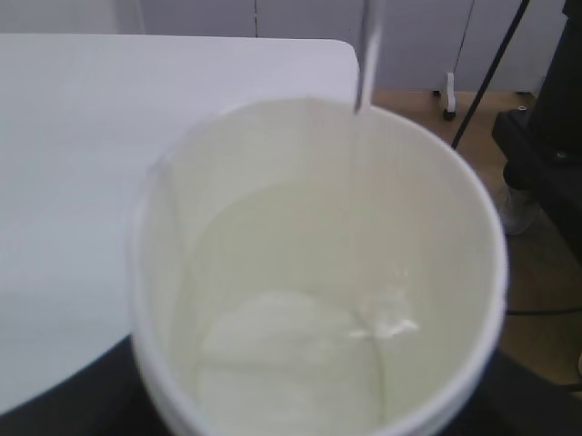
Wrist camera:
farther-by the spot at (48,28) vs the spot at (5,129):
61 centimeters.
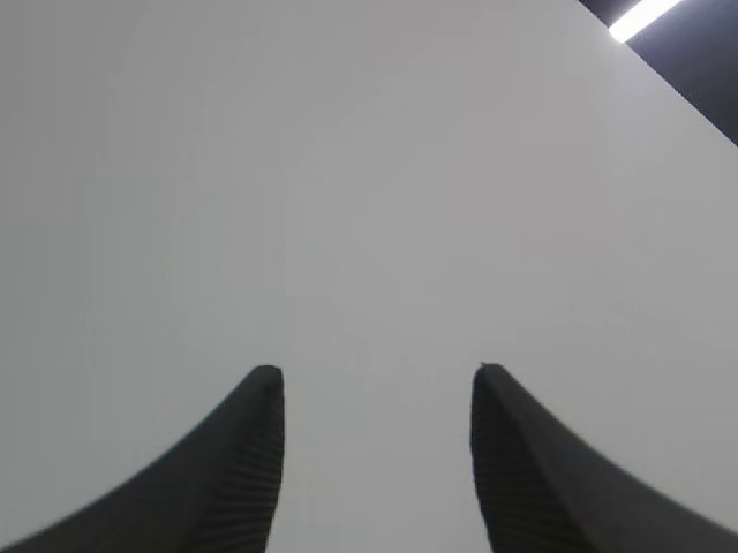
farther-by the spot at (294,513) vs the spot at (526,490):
47 centimeters.
